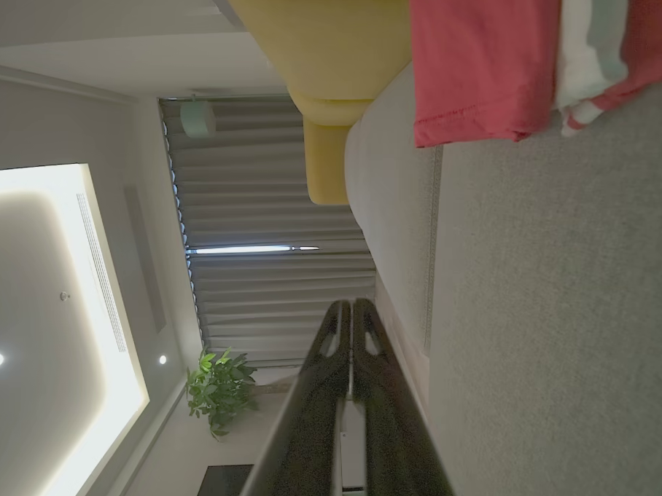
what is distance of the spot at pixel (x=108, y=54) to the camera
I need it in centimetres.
It's roughly 190.3 cm from the lens.
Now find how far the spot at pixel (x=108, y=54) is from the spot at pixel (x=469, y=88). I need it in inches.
Roughly 88.6 in in a straight line.
